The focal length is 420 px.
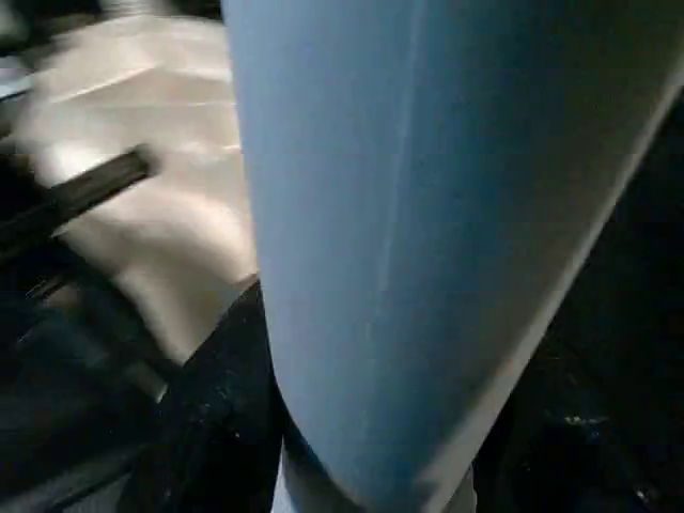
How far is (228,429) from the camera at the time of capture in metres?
0.065

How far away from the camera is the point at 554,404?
2.55 inches

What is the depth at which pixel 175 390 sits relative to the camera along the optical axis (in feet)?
0.223

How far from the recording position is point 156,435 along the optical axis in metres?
0.061

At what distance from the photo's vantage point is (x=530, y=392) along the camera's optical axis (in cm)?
6.7

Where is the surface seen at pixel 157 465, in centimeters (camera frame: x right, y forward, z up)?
(-2.6, 5.8, -2.9)

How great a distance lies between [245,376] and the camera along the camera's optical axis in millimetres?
71

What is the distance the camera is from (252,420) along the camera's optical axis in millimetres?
67

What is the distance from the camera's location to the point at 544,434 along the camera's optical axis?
2.48 inches

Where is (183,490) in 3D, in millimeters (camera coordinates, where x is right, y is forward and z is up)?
(-21, 55, -31)
